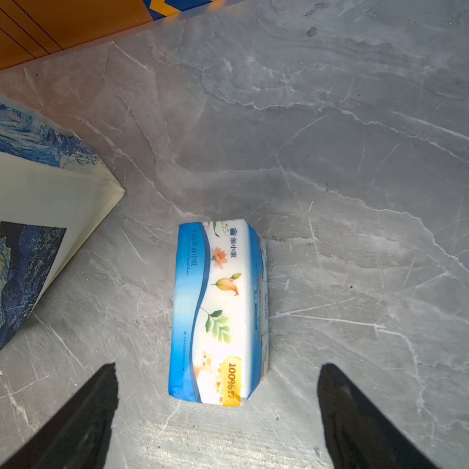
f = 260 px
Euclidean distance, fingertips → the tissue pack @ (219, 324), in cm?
10.9cm
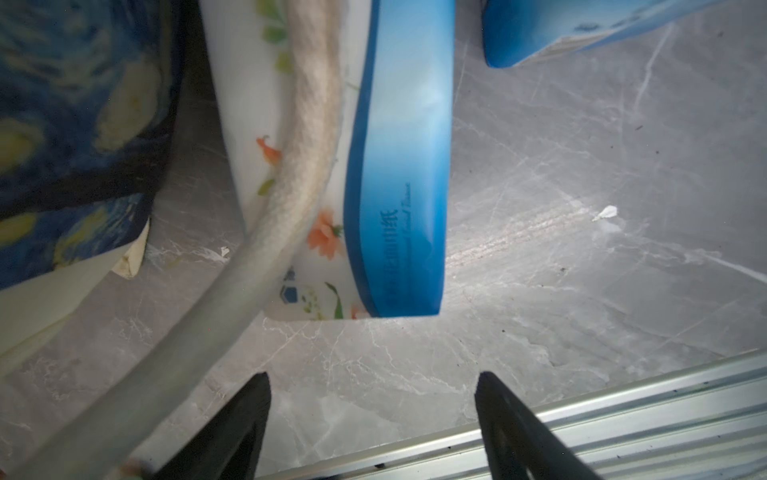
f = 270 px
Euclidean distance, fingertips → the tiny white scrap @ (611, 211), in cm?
16.4cm
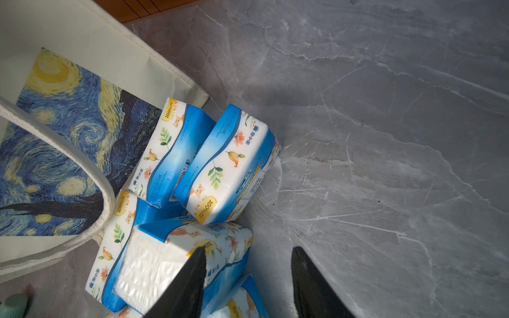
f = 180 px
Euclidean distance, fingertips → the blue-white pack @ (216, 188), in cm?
11.7cm
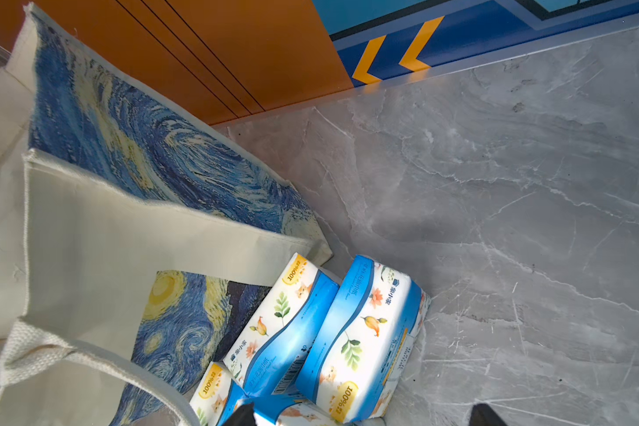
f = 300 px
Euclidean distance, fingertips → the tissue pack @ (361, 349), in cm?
16.8cm
